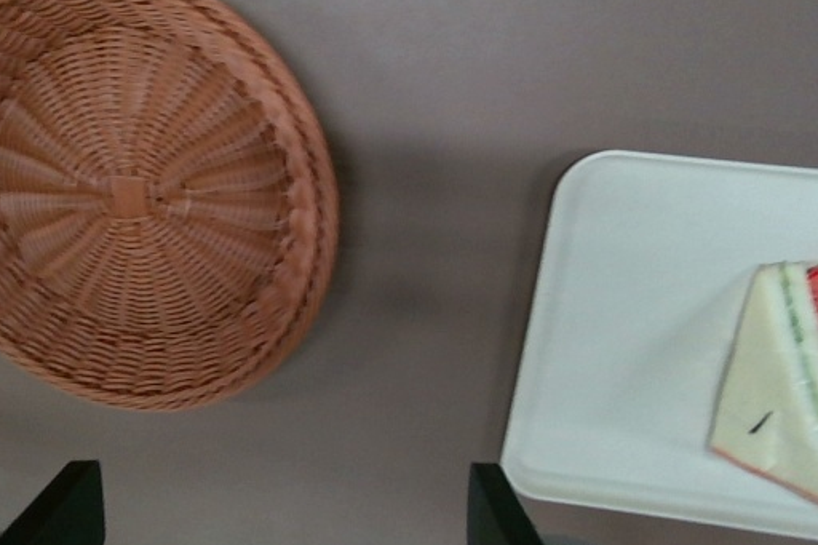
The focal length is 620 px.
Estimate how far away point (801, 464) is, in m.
0.362
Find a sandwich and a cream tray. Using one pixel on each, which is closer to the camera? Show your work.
Sandwich: at (790, 384), depth ≈ 37.1 cm
Cream tray: at (620, 325), depth ≈ 42.6 cm
Depths: 37.1 < 42.6
Closer to the camera: sandwich
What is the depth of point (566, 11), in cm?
36.7
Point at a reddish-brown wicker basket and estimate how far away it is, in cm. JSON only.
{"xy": [117, 182], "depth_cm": 42.6}
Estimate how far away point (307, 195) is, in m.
0.377
